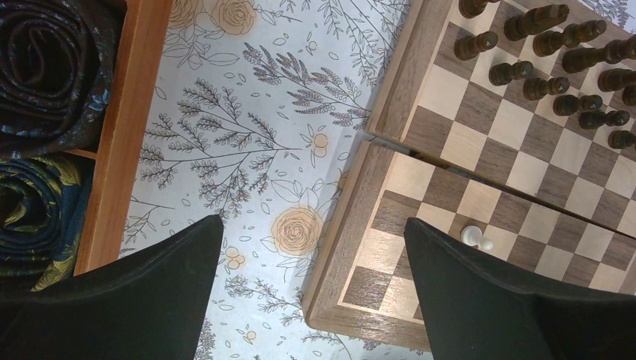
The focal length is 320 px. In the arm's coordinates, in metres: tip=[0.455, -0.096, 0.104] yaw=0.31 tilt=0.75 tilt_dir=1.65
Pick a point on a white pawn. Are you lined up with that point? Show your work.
White pawn: at (473, 238)
Where the gripper would land if lowered vertically: (290, 189)
Error right in the image: about 0.135 m
Error up in the image: about -0.036 m
Image right, in the arm's axes = (cos(yaw), sin(yaw)) = (cos(0.31), sin(0.31)) = (0.952, 0.305)
Image up, in the arm's axes = (-sin(yaw), cos(yaw)) = (-0.305, 0.952)
Move = error right * image right + error up * image up = 0.135 * (0.952, 0.305) + (-0.036) * (-0.305, 0.952) = (0.139, 0.007) m
New position = tip + move = (0.455, -0.096) + (0.139, 0.007) = (0.594, -0.089) m
Length of the move = sqrt(0.139^2 + 0.007^2) = 0.139 m
Lined up (within 0.02 m)? 0.139 >= 0.02, so no
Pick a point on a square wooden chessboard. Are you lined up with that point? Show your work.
Square wooden chessboard: at (361, 304)
Where the gripper would land if lowered vertically: (290, 189)
Error right in the image: about 0.049 m
Error up in the image: about -0.085 m
Image right, in the arm's axes = (cos(yaw), sin(yaw)) = (cos(0.31), sin(0.31)) = (0.952, 0.305)
Image up, in the arm's axes = (-sin(yaw), cos(yaw)) = (-0.305, 0.952)
Move = error right * image right + error up * image up = 0.049 * (0.952, 0.305) + (-0.085) * (-0.305, 0.952) = (0.073, -0.066) m
New position = tip + move = (0.455, -0.096) + (0.073, -0.066) = (0.528, -0.162) m
Length of the move = sqrt(0.073^2 + (-0.066)^2) = 0.098 m
Lined up (within 0.02 m)? 0.098 >= 0.02, so no
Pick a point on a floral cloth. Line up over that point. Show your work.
Floral cloth: at (58, 34)
Where the gripper would land if lowered vertically: (290, 189)
Error right in the image: about -0.126 m
Error up in the image: about 0.094 m
Image right, in the arm's axes = (cos(yaw), sin(yaw)) = (cos(0.31), sin(0.31)) = (0.952, 0.305)
Image up, in the arm's axes = (-sin(yaw), cos(yaw)) = (-0.305, 0.952)
Move = error right * image right + error up * image up = -0.126 * (0.952, 0.305) + 0.094 * (-0.305, 0.952) = (-0.149, 0.051) m
New position = tip + move = (0.455, -0.096) + (-0.149, 0.051) = (0.306, -0.045) m
Length of the move = sqrt((-0.149)^2 + 0.051^2) = 0.157 m
Lined up already (within 0.02 m)? 0.157 >= 0.02, so no
